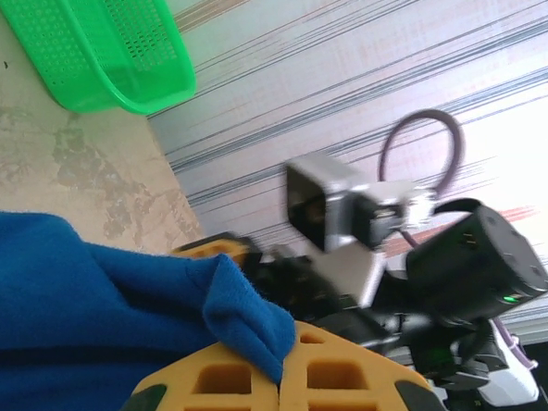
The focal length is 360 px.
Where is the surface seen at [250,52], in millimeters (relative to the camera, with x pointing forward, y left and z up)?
(616, 40, 262)

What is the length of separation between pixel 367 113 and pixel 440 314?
0.470 metres

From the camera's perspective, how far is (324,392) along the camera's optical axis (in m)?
0.060

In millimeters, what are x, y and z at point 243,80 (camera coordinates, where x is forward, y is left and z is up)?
(635, 53, 221)

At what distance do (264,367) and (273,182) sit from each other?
0.636 meters

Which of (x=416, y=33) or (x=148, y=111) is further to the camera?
(x=416, y=33)

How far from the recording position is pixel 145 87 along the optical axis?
58.6cm

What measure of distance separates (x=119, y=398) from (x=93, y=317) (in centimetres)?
2.7

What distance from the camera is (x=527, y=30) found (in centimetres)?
54.7

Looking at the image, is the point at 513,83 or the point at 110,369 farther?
the point at 513,83

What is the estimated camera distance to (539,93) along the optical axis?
22.74 inches

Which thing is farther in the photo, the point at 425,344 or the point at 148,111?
the point at 148,111

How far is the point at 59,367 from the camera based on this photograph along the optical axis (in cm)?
10.4

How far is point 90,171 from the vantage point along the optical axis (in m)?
0.453

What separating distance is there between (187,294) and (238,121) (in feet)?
1.957

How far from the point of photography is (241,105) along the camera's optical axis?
65.2 centimetres

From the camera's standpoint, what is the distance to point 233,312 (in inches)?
2.80
